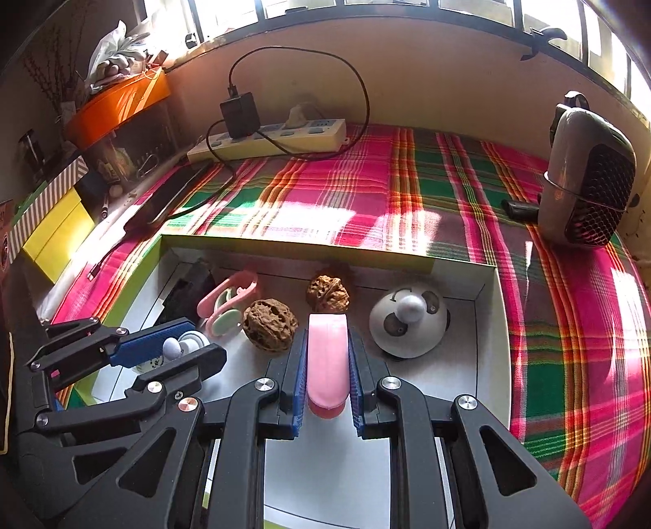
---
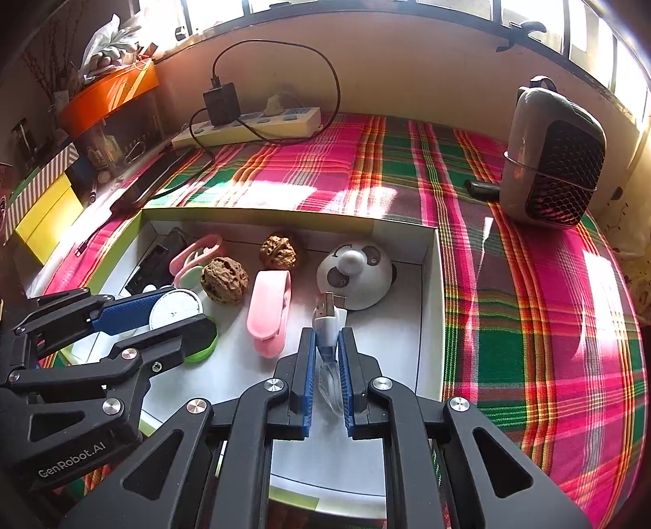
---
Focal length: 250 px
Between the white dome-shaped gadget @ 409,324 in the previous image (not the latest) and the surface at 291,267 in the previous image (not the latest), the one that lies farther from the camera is the surface at 291,267 in the previous image (not the latest).
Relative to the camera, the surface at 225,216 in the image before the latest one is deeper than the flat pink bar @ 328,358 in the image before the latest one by 13 cm.
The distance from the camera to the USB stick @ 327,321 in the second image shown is 12 cm.
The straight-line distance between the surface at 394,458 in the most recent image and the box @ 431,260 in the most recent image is 11 cm.
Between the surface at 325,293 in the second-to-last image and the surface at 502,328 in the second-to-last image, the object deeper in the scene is the surface at 325,293 in the second-to-last image.
